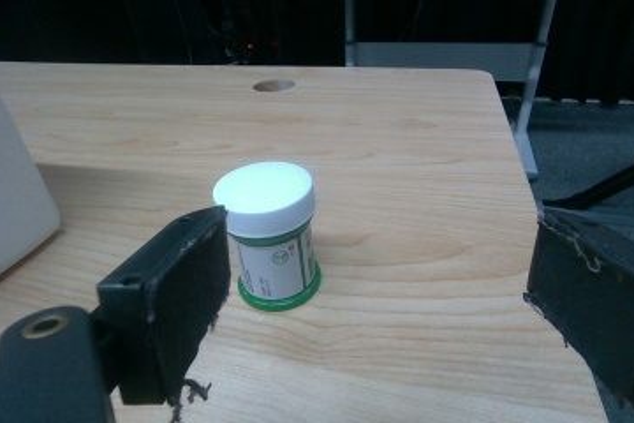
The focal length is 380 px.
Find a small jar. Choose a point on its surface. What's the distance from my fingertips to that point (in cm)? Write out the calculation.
Where the fingertips would meet: pixel (371, 240), depth ≈ 11.2 cm
Small jar: pixel (265, 196), depth ≈ 14.5 cm
Forward = object depth − fingertip depth = 14.5 − 11.2 = 3.3 cm
Right of the fingertips ≈ -3.7 cm
Down from the fingertips ≈ -1.4 cm
Straight-line distance = √(forward² + right² + down²) = √(3.3² + (-3.7)² + (-1.4)²) = 5.2 cm
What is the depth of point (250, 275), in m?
0.159
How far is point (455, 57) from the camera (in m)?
1.556
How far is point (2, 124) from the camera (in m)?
0.178
